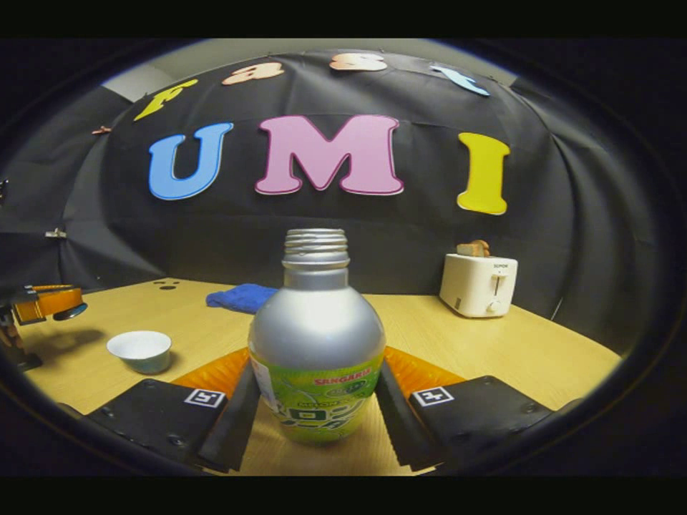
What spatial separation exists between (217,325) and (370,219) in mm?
438

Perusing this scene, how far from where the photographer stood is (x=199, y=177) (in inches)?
19.75

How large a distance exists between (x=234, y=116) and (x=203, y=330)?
2.088 feet

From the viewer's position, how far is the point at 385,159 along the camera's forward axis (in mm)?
521

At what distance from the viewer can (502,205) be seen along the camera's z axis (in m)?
0.527

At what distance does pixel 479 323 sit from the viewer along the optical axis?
1.298 feet

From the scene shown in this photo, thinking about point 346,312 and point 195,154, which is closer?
point 346,312

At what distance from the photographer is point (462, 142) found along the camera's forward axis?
497 mm

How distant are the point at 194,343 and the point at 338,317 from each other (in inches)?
12.04

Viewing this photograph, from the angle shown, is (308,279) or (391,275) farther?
(391,275)

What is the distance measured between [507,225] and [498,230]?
40 millimetres

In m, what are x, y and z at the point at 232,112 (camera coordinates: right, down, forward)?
(-0.305, -0.488, 0.475)

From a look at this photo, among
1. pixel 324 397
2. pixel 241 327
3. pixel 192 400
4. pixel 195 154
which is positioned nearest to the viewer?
pixel 192 400

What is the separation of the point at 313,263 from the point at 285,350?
0.135 ft

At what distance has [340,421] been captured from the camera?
9.4cm

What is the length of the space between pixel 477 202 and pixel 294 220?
50.1 centimetres

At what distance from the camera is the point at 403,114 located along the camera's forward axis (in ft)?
1.615

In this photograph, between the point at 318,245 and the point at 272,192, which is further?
the point at 272,192

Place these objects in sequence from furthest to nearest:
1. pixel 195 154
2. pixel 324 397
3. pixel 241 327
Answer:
pixel 195 154, pixel 241 327, pixel 324 397

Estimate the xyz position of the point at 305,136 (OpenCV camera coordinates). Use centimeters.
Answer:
(-8.9, -35.7, 50.4)

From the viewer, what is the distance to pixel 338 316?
8.7 cm

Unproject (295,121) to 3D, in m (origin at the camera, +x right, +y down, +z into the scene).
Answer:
(-0.113, -0.410, 0.494)

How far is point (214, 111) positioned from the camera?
1.511ft
